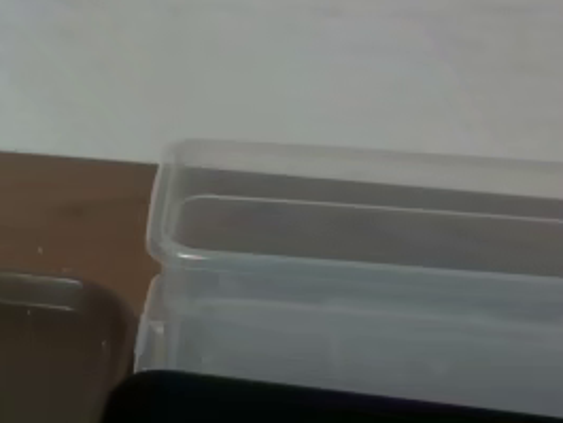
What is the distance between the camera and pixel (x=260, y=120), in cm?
About 60.5 cm
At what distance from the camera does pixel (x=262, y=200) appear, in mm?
About 403 mm
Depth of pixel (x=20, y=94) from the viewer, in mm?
About 580 mm
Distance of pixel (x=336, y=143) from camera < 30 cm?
Nope
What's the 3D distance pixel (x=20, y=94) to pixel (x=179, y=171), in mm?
About 283 mm
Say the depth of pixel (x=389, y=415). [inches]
About 12.2 in
